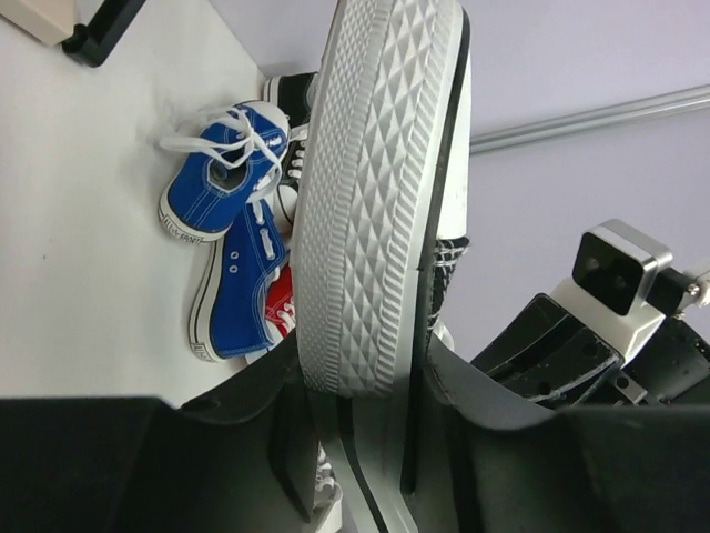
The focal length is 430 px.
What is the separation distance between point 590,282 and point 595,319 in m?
0.022

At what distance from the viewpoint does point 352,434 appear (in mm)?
98

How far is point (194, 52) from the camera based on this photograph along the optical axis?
0.513 meters

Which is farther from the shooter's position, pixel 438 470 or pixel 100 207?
pixel 100 207

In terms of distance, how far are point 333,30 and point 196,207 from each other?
0.331m

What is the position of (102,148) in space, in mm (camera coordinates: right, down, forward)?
(-217, -100, 360)

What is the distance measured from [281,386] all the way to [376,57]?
6.5 cm

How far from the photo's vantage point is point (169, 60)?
46.3 cm

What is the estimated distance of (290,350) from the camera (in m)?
0.106

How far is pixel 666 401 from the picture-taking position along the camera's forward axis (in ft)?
0.936

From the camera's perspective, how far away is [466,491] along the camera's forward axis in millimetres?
57

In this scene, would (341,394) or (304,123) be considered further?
(304,123)

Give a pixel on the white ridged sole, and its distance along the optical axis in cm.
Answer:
(377, 189), 8.2 cm

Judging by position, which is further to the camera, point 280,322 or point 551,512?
point 280,322

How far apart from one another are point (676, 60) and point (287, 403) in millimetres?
925

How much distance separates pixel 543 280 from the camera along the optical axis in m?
0.790

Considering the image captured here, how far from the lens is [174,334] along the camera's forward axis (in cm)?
41.1

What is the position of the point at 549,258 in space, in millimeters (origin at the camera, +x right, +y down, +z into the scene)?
(349, -17, 798)
